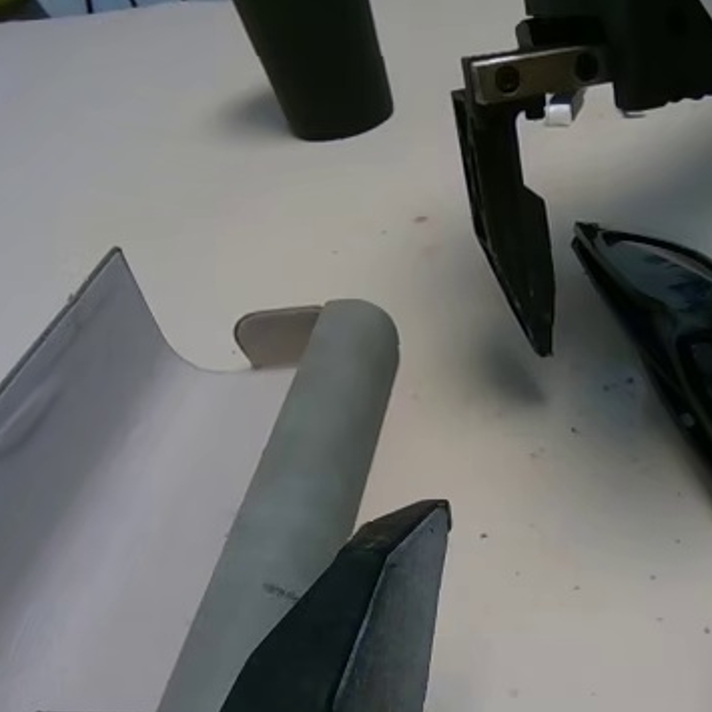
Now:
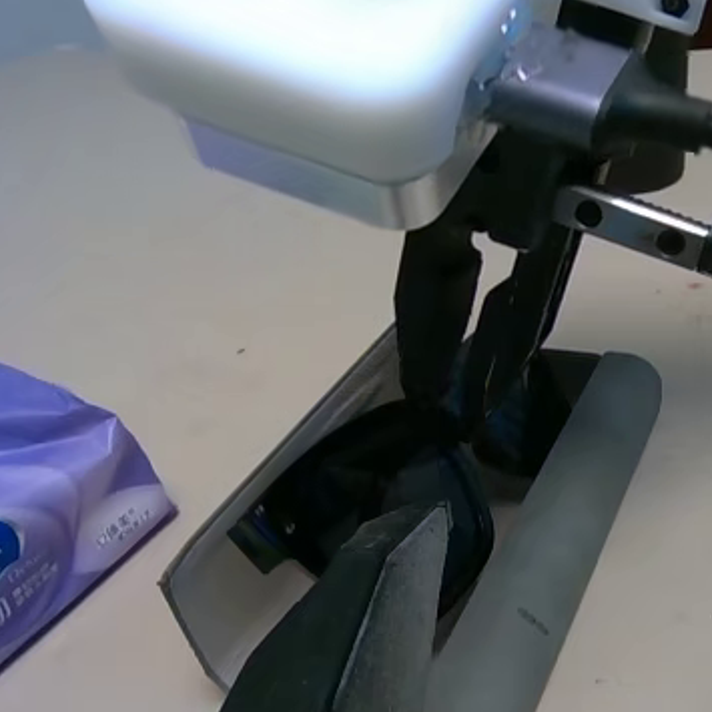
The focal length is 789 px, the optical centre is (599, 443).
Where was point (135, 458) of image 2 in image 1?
out of view
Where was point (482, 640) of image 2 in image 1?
[227, 629]
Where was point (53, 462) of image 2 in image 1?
out of view
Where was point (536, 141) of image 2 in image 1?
moved
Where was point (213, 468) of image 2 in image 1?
out of view
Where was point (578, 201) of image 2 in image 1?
moved
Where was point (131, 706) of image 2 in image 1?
out of view
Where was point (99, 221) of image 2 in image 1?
out of view
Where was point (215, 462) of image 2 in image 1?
out of view
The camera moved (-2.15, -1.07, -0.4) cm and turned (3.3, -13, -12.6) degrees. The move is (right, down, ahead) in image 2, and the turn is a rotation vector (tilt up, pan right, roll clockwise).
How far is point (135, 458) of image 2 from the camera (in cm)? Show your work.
Match in image 1: out of view, so can't triangulate
Depth by eye ≈ 25.2 cm
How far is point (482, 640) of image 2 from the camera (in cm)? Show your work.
Match in image 1: (227, 629)
Lens distortion: small
With the camera's turn undone = (227, 629) rotated by (-3.3, 13, 12.6) degrees = (390, 599)
Disparity in x = 390 − 482 = -92 px
Pixels from centre = 390 − 599 = -209 px
Depth = (focal length × move right − pixels from centre × move ahead) / disparity = (789 × (-2.15) − (-209) × (-0.4)) / (-92) = (-1696.35 − 83.6) / (-92) = -1779.95 / (-92) = 19.3 cm
